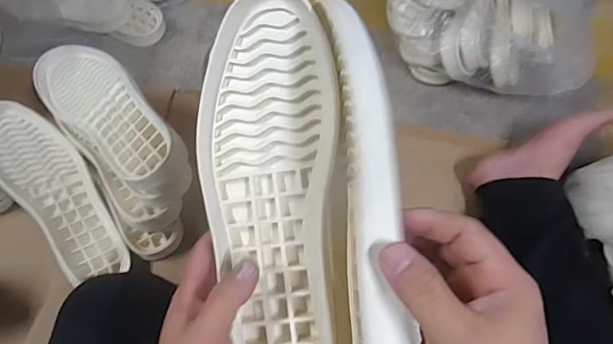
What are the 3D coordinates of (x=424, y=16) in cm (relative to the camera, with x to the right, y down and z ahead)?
(17.4, -22.9, 70.4)

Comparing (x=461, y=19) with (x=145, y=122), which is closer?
(x=145, y=122)

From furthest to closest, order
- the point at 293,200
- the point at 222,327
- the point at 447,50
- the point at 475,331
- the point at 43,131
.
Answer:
the point at 447,50 > the point at 43,131 > the point at 293,200 > the point at 222,327 > the point at 475,331

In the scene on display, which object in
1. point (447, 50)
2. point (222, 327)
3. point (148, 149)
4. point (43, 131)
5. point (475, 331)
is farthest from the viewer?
point (447, 50)

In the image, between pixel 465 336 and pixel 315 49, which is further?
pixel 315 49

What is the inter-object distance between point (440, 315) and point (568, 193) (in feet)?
1.661

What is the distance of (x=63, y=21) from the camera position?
0.736 meters

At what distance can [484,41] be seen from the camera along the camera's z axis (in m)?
0.718

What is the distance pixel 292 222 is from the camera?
1.054 feet

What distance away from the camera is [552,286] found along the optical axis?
0.501 metres

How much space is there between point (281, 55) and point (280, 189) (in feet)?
0.315

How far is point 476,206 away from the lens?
64.0 cm

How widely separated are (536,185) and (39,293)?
0.652m

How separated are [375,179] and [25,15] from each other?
2.328 feet

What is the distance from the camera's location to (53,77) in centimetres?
60.8

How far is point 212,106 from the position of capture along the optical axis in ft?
1.085

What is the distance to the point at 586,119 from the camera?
63.1 centimetres

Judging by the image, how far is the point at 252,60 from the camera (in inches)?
13.18

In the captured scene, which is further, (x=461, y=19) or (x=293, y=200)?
(x=461, y=19)

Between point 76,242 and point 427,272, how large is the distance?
18.89 inches

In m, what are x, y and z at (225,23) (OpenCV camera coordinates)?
(-0.057, -0.105, 0.331)

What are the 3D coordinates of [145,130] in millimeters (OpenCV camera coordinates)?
(-180, -46, 508)
